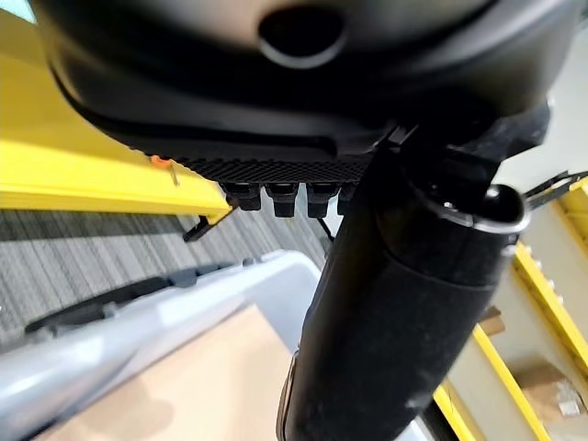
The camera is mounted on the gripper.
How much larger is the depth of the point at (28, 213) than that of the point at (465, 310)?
Approx. 46.8 cm

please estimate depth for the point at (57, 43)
Approx. 4.7 cm

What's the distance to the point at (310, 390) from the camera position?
Approx. 8.6 cm

